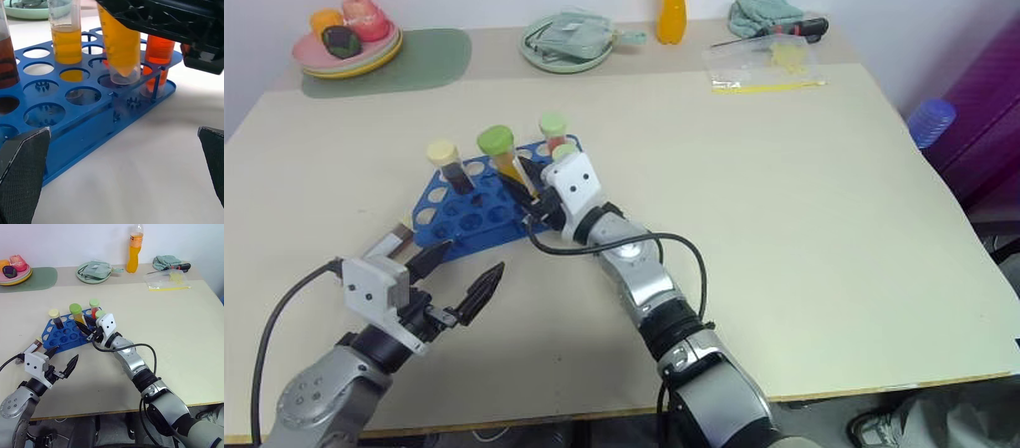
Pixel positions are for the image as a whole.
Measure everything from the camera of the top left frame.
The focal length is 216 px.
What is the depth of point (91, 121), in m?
0.159
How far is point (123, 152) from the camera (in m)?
0.177
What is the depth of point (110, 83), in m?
0.185
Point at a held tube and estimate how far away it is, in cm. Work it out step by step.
Position in the image: (118, 45)
Edge pixels: (105, 46), (139, 40)
Apparent size = sqrt((139 - 105)**2 + (46 - 40)**2) = 35 px
Actual size ~ 2.8 cm
Depth = focal length * actual size / apparent size = 216 * 2.8 / 35 = 17.3 cm
